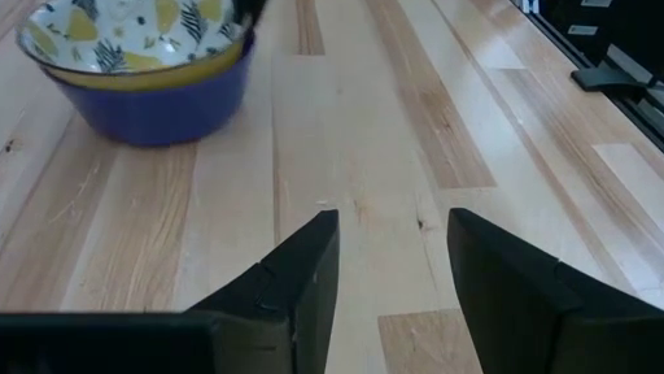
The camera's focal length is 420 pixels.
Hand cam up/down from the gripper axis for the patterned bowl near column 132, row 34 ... Up
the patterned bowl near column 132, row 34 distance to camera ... 27.1 centimeters
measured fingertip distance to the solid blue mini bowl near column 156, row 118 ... 17.1 centimeters
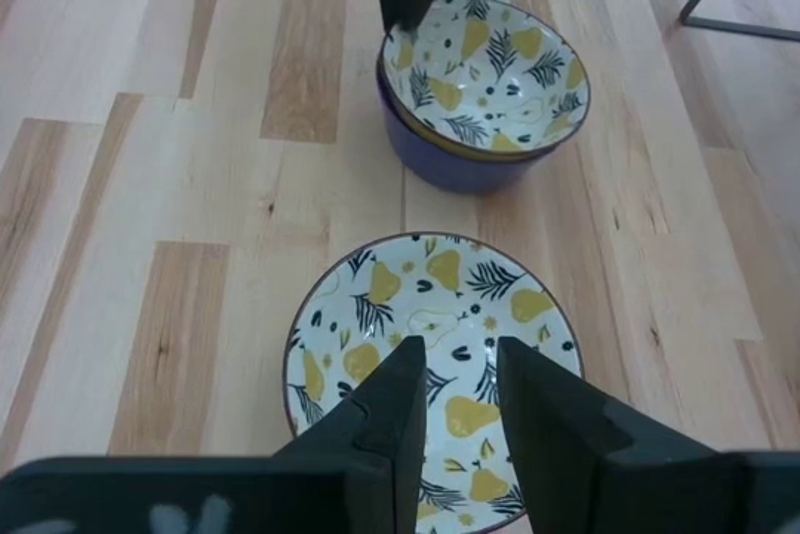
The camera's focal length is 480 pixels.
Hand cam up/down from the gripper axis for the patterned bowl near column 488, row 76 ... Up
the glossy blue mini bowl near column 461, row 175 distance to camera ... 27.8 centimeters
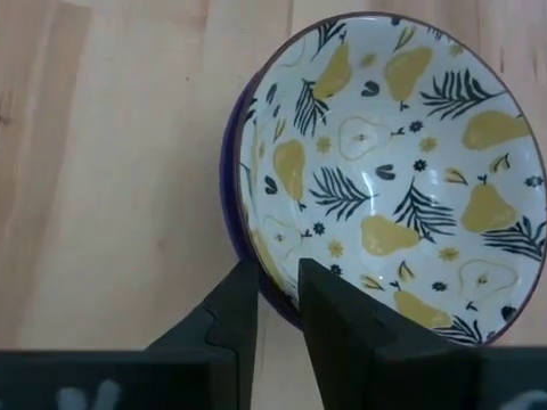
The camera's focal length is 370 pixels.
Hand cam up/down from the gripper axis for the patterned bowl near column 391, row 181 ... Up
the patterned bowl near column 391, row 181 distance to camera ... 14.9 centimeters
